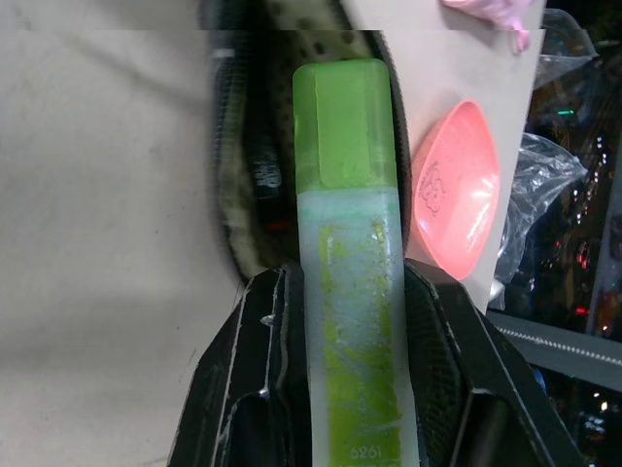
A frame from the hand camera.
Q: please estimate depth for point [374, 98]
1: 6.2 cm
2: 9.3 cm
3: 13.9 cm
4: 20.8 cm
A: 2
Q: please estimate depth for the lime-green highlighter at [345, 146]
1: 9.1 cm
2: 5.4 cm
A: 1
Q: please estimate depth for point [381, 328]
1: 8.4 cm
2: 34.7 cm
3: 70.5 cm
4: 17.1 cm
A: 1
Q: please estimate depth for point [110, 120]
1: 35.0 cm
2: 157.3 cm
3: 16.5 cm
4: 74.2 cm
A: 3
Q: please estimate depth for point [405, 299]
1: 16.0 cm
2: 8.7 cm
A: 2
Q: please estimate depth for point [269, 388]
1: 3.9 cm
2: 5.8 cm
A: 2
